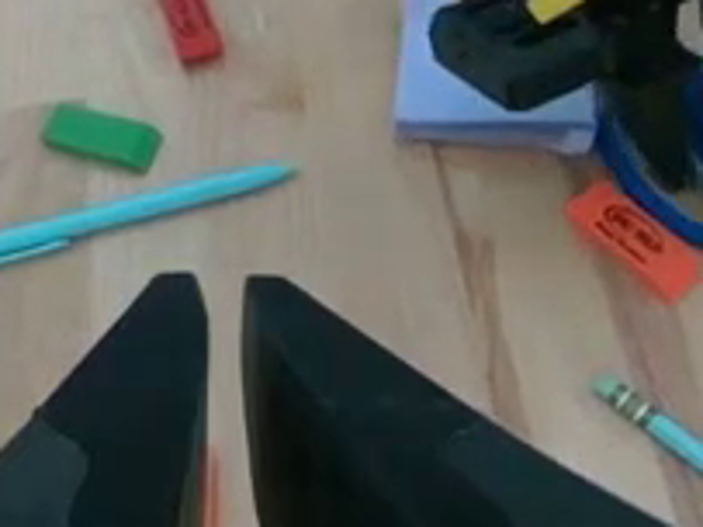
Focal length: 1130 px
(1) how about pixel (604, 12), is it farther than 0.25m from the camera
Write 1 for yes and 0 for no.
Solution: 1
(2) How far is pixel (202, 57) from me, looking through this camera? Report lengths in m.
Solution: Roughly 0.478m from the viewpoint.
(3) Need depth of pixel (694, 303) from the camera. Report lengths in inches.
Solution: Roughly 16.8in from the viewpoint.
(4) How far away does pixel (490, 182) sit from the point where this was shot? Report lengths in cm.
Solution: About 45.2cm from the camera.
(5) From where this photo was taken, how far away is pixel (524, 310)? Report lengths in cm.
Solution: About 42.6cm from the camera.
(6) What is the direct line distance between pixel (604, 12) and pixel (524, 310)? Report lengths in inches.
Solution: My estimate is 4.3in.
